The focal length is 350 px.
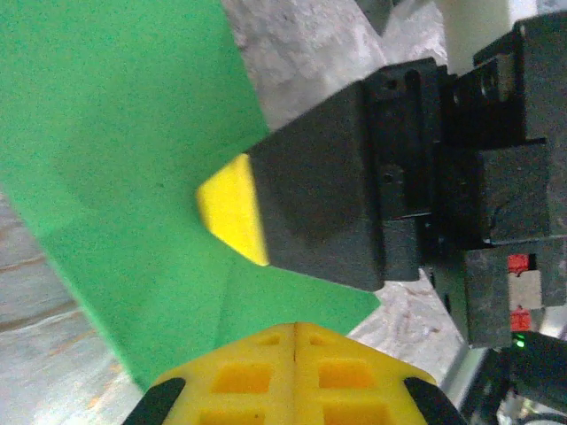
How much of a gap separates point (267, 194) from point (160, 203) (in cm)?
4.6

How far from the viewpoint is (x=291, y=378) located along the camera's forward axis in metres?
0.06

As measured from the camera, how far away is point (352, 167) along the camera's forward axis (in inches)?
3.71

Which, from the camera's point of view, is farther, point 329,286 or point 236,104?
point 329,286

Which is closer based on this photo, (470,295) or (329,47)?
(470,295)

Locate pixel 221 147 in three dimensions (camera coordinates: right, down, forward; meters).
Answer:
(-0.026, -0.026, 0.139)

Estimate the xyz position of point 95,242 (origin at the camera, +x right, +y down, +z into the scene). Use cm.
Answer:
(-6.2, 0.9, 11.2)

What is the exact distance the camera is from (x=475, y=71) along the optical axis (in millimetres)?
77

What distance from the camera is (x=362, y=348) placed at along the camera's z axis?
0.07m

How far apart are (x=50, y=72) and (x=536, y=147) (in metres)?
0.13

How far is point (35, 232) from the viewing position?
0.333 ft

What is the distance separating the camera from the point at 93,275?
0.367 feet

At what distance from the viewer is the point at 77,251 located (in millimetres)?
109

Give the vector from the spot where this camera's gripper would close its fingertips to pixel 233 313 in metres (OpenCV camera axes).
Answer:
(-0.024, 0.007, 0.053)

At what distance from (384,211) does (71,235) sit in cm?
9.6

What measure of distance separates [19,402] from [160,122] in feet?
0.32

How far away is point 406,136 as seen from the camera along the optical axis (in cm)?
9.8

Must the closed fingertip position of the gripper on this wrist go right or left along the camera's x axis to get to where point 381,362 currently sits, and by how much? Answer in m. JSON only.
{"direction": "right", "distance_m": 0.017}

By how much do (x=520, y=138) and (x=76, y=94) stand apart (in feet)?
0.39

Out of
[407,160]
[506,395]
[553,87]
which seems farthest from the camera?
[506,395]

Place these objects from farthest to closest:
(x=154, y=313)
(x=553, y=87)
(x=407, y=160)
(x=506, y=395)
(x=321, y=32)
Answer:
(x=506, y=395) > (x=321, y=32) > (x=154, y=313) > (x=407, y=160) > (x=553, y=87)

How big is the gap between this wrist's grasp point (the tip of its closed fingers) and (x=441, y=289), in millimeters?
44

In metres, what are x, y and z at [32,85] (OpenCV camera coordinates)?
(-0.074, -0.037, 0.100)

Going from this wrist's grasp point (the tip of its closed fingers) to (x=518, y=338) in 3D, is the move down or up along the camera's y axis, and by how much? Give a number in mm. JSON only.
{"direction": "down", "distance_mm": 85}

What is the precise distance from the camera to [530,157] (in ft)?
0.21

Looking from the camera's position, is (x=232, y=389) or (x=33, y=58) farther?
(x=33, y=58)

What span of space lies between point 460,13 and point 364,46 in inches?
3.41
